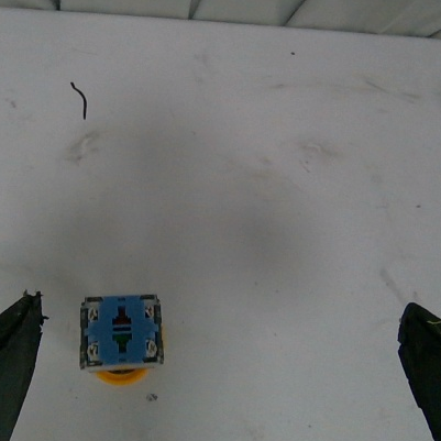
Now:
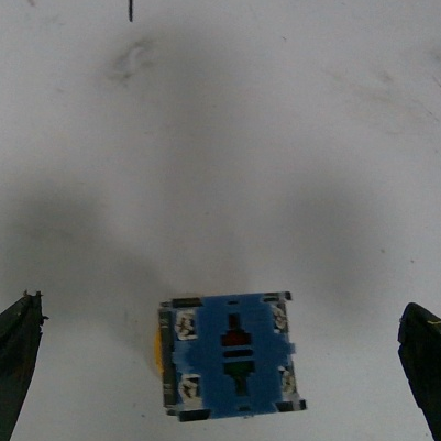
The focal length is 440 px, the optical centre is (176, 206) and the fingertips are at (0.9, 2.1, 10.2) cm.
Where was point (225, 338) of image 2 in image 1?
[115, 320]
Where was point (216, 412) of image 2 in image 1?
[106, 362]
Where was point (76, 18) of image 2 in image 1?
[45, 116]
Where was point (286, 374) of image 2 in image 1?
[151, 343]
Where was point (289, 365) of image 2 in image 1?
[154, 338]
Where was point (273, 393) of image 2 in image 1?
[141, 352]
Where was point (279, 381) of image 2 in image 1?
[146, 345]
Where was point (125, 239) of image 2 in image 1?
[71, 272]
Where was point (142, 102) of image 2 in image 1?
[89, 176]
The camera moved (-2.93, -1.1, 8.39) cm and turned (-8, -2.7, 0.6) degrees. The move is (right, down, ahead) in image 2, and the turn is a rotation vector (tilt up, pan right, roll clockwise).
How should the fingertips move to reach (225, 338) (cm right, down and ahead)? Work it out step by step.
Match in image 1: (115, 320)
Lens distortion: small
Without the rotation = (115, 320) rotated by (8, 2.7, -0.6) degrees = (138, 256)
Shift in x = 138 - 225 = -87 px
Pixels from centre = 138 - 176 = -38 px
Depth = (focal length × move right - pixels from centre × move ahead) / shift = (440 × (-2.93) - (-38) × 8.39) / (-87) = (-1289.2 - (-318.82)) / (-87) = -970.38 / (-87) = 11.2 cm
Right of the camera = (x - centre x) × depth / focal length = (225 - 176) × 11.2 / 440 = 1.2 cm
Down from the camera = (y - centre y) × depth / focal length = (338 - 206) × 11.2 / 440 = 3.4 cm
From the fingertips = (right, down, depth) - fingertips = (1.2, 3.4, 11.2) - (0.9, 2.1, 10.2) = (0.3, 1.3, 1.0) cm
Would closing now pinch that exact spot? maybe
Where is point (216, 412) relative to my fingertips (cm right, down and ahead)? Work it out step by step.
Match in image 1: (106, 362)
Lens distortion: small
Without the rotation = (106, 362) rotated by (8, 2.7, -0.6) degrees = (131, 296)
Shift in y = 296 - 412 = -116 px
Pixels from centre = 296 - 206 = 90 px
Depth = (focal length × move down - pixels from centre × move ahead) / shift = (440 × (-1.1) - 90 × 8.39) / (-116) = (-484 - 755.1) / (-116) = -1239.1 / (-116) = 10.7 cm
Right of the camera = (x - centre x) × depth / focal length = (216 - 176) × 10.7 / 440 = 1.0 cm
Down from the camera = (y - centre y) × depth / focal length = (412 - 206) × 10.7 / 440 = 5.0 cm
From the fingertips = (right, down, depth) - fingertips = (1.0, 5.0, 10.7) - (0.9, 2.1, 10.2) = (0.1, 2.9, 0.5) cm
Would closing now pinch that exact spot? no
